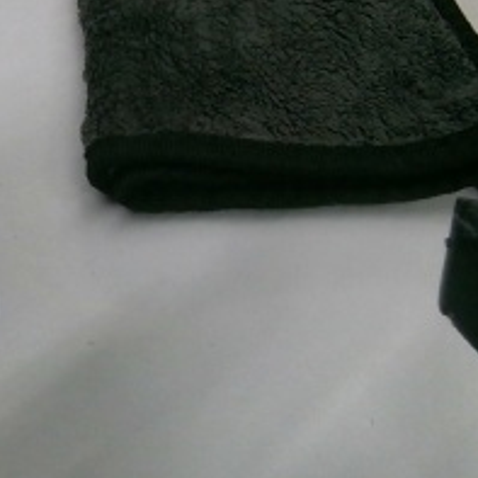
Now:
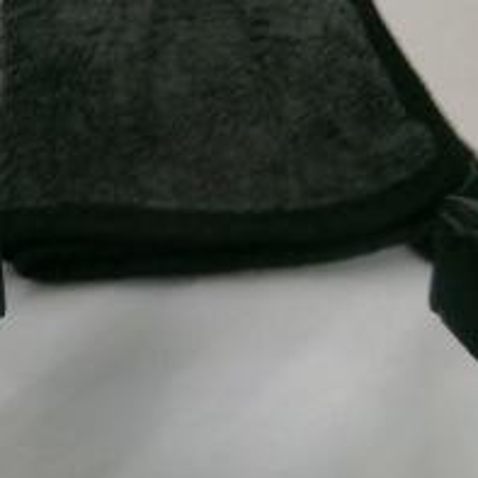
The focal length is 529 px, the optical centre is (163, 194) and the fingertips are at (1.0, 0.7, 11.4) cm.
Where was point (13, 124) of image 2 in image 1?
[106, 64]
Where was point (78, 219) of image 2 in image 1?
[180, 146]
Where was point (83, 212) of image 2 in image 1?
[184, 140]
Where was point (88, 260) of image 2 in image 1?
[186, 189]
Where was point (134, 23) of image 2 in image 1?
out of view
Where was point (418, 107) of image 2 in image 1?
out of view
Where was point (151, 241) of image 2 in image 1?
[248, 170]
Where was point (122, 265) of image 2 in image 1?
[216, 197]
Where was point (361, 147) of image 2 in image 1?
[437, 97]
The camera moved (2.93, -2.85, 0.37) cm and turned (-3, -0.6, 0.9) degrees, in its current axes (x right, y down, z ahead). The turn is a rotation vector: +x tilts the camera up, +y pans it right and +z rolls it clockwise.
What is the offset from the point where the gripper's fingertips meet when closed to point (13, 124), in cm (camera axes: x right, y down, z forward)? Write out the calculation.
Same point in image 1: (106, 64)
Lens distortion: small
With the camera's turn undone = (106, 64) rotated by (3, 0.6, -0.9) degrees = (109, 35)
Shift in x = 109 - 13 = 96 px
Pixels from centre = 109 - 163 = -54 px
Depth = (focal length * move right - pixels from centre * move ahead) / shift = (529 * 2.93 - (-54) * 0.37) / 96 = (1549.97 - (-19.98)) / 96 = 1569.95 / 96 = 16.4 cm
Right of the camera = (x - centre x) * depth / focal length = (13 - 163) * 16.4 / 529 = -4.7 cm
Down from the camera = (y - centre y) * depth / focal length = (124 - 194) * 16.4 / 529 = -2.2 cm
Offset = (right, down, depth) - fingertips = (-4.7, -2.2, 16.4) - (1.0, 0.7, 11.4) = (-5.7, -2.9, 5.0) cm
Between the fingers? no
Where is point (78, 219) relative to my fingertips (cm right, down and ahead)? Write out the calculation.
Same point in image 1: (180, 146)
Lens distortion: small
With the camera's turn undone = (180, 146) rotated by (3, 0.6, -0.9) degrees = (185, 118)
Shift in x = 185 - 78 = 107 px
Pixels from centre = 185 - 163 = 22 px
Depth = (focal length * move right - pixels from centre * move ahead) / shift = (529 * 2.93 - 22 * 0.37) / 107 = (1549.97 - 8.14) / 107 = 1541.83 / 107 = 14.4 cm
Right of the camera = (x - centre x) * depth / focal length = (78 - 163) * 14.4 / 529 = -2.3 cm
Down from the camera = (y - centre y) * depth / focal length = (219 - 194) * 14.4 / 529 = 0.7 cm
Offset = (right, down, depth) - fingertips = (-2.3, 0.7, 14.4) - (1.0, 0.7, 11.4) = (-3.3, 0.0, 3.0) cm
Between the fingers? no
